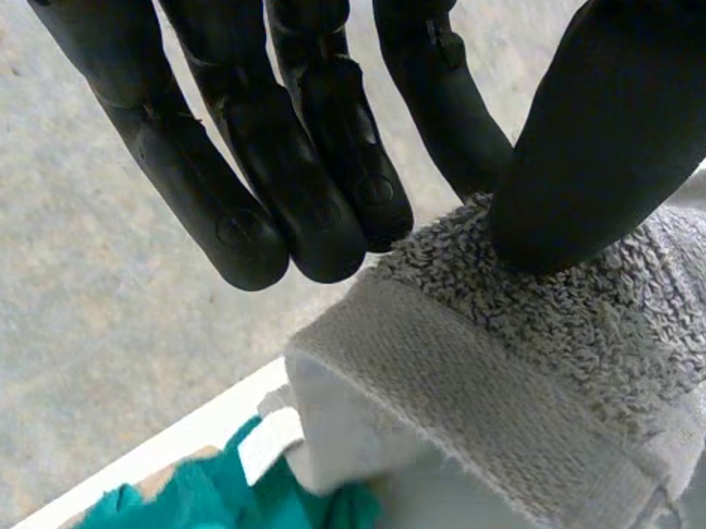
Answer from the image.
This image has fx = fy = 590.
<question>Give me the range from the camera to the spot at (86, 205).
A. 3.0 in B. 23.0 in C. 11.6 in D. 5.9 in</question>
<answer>B</answer>
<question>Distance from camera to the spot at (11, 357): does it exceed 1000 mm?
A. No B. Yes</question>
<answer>A</answer>
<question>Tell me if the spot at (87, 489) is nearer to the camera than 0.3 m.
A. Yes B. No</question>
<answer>B</answer>
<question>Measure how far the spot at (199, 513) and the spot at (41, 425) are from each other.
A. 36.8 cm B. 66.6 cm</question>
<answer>A</answer>
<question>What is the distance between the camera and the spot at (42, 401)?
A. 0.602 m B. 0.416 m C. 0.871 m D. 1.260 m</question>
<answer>A</answer>
